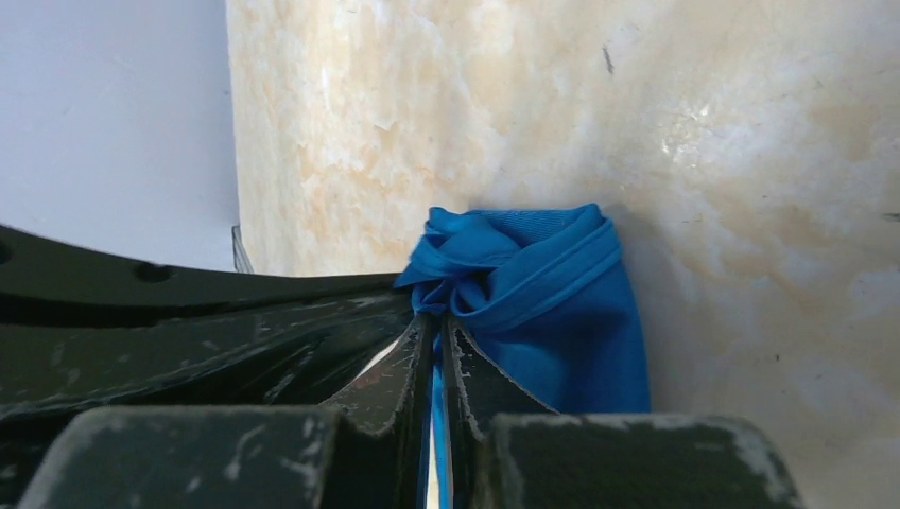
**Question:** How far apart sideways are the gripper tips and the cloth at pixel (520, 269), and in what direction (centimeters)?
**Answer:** It comes to 2.2 cm to the right.

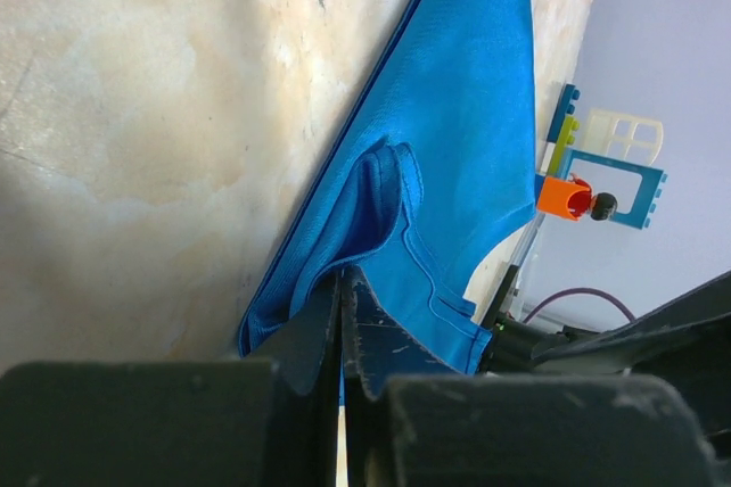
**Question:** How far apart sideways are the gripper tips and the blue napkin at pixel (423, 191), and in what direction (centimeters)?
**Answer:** It comes to 3.2 cm to the right.

